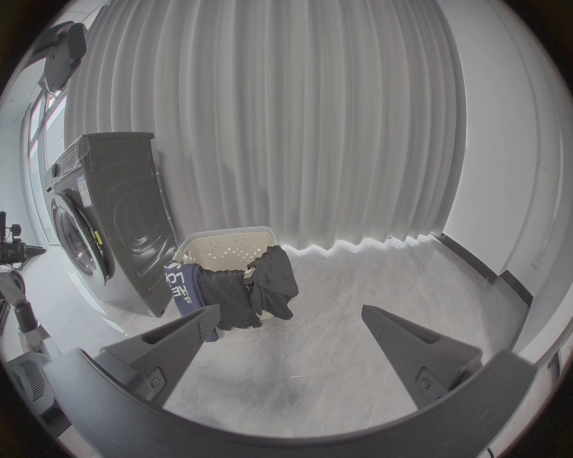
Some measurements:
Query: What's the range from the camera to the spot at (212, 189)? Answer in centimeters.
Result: The depth is 88.6 centimeters.
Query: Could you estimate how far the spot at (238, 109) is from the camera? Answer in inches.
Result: Looks like 25.8 inches.
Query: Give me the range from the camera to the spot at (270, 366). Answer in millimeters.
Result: It's roughly 456 millimeters from the lens.
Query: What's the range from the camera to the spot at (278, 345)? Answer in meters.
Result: Roughly 0.537 meters from the viewpoint.
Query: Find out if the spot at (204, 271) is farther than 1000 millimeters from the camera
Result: No
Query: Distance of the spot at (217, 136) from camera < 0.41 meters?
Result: No
